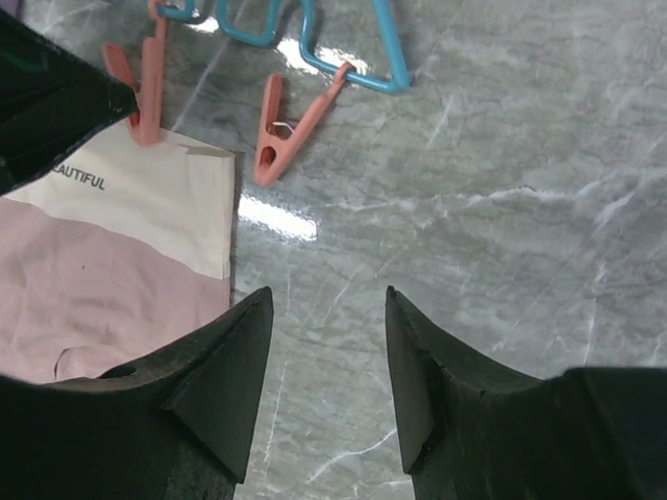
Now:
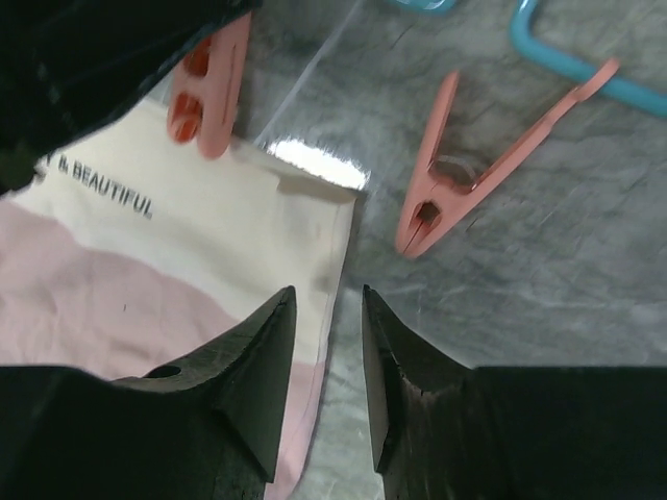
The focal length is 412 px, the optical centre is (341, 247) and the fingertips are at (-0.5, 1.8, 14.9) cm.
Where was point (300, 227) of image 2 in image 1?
[202, 180]
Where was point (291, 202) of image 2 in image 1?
[195, 164]
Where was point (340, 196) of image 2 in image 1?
[224, 154]
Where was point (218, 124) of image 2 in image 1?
[150, 122]
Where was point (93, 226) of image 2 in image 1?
[60, 202]
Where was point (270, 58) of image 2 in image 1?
[178, 76]
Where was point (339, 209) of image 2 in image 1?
[224, 162]
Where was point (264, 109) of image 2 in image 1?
[177, 108]
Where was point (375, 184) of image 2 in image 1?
[247, 146]
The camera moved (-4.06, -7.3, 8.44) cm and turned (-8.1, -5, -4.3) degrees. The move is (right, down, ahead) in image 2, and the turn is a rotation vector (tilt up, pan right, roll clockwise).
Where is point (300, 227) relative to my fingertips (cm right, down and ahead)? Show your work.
Match in image 1: (202, 180)
Lens distortion: small
With the camera's turn undone = (202, 180) rotated by (8.1, 5, 4.3) degrees = (245, 112)
Disparity in y = 112 − 227 = -115 px
Pixels from centre = 112 − 247 = -135 px
Depth = (focal length × move down − pixels from centre × move ahead) / disparity = (412 × (-7.3) − (-135) × 8.44) / (-115) = (-3007.6 − (-1139.4)) / (-115) = -1868.2 / (-115) = 16.2 cm
Right of the camera = (x − centre x) × depth / focal length = (300 − 341) × 16.2 / 412 = -1.6 cm
Down from the camera = (y − centre y) × depth / focal length = (227 − 247) × 16.2 / 412 = -0.8 cm
Offset = (right, down, depth) − fingertips = (-1.6, -0.8, 16.2) − (-0.5, 1.8, 14.9) = (-1.1, -2.6, 1.3) cm
Is that point where the fingertips would close? no
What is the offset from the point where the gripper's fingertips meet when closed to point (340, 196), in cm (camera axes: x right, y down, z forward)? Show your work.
Match in image 1: (224, 154)
Lens distortion: small
With the camera's turn undone = (224, 154) rotated by (8.1, 5, 4.3) degrees = (267, 85)
Disparity in y = 85 − 196 = -111 px
Pixels from centre = 85 − 247 = -162 px
Depth = (focal length × move down − pixels from centre × move ahead) / disparity = (412 × (-7.3) − (-162) × 8.44) / (-111) = (-3007.6 − (-1367.28)) / (-111) = -1640.32 / (-111) = 14.8 cm
Right of the camera = (x − centre x) × depth / focal length = (340 − 341) × 14.8 / 412 = 0.0 cm
Down from the camera = (y − centre y) × depth / focal length = (196 − 247) × 14.8 / 412 = -1.8 cm
Offset = (right, down, depth) − fingertips = (0.0, -1.8, 14.8) − (-0.5, 1.8, 14.9) = (0.5, -3.6, -0.1) cm
Is that point where the fingertips would close? no
